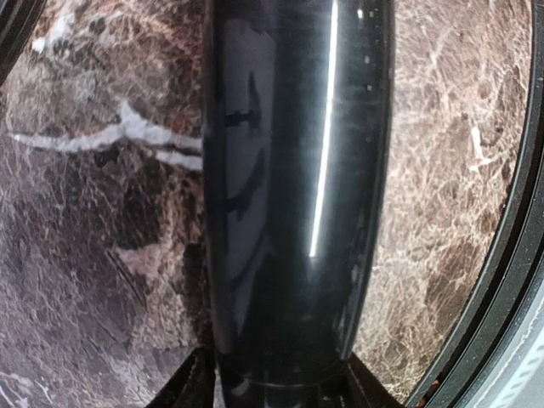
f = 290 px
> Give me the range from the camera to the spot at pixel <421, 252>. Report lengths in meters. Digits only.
0.090
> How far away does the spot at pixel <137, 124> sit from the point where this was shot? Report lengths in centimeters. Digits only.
7.3
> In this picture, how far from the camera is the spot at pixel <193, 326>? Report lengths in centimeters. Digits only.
9.0
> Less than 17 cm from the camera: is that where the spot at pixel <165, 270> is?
Yes
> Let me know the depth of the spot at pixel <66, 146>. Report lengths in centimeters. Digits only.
7.3
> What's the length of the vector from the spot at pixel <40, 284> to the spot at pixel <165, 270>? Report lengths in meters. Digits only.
0.053
